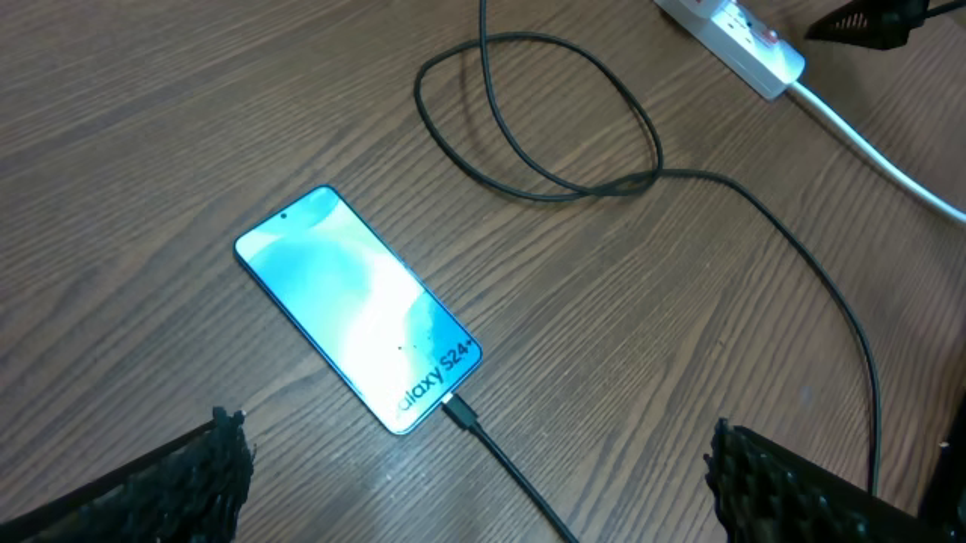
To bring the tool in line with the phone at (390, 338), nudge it left.
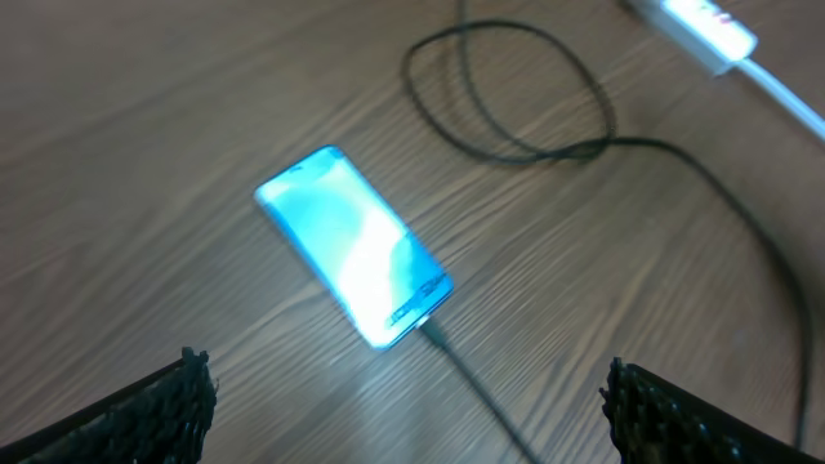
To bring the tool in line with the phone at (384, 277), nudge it left.
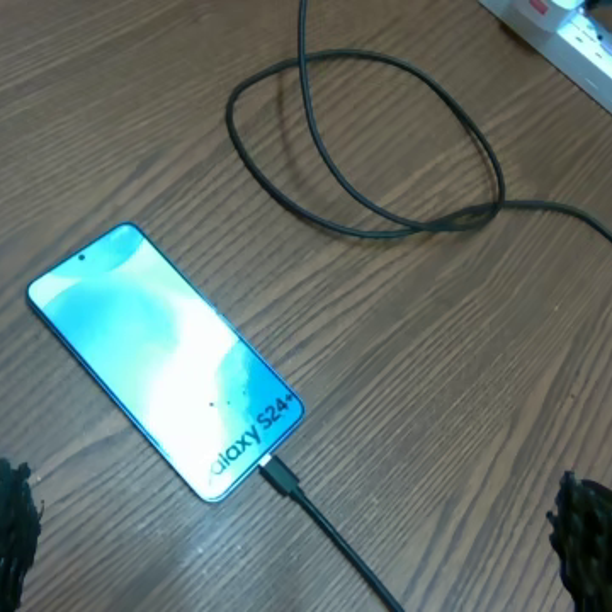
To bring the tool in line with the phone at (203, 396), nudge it left.
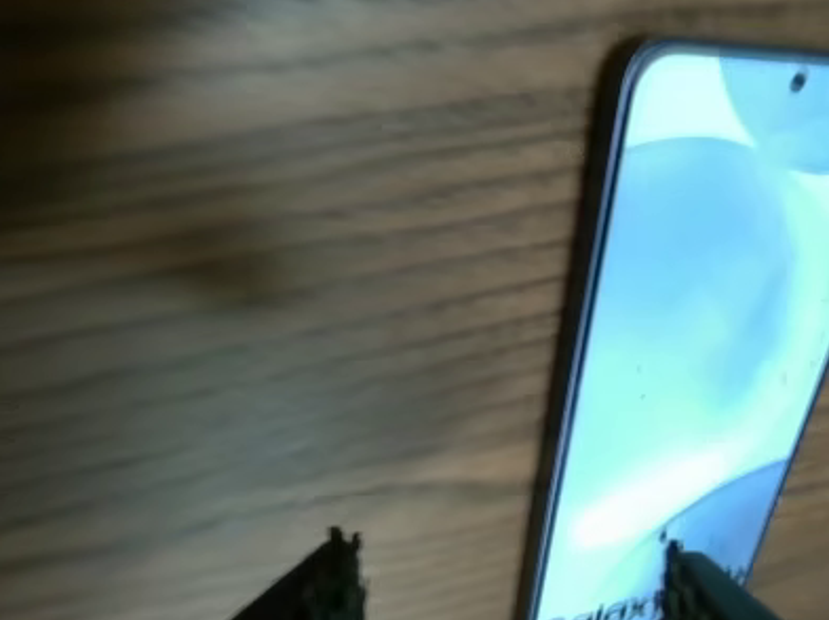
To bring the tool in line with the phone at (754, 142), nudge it right.
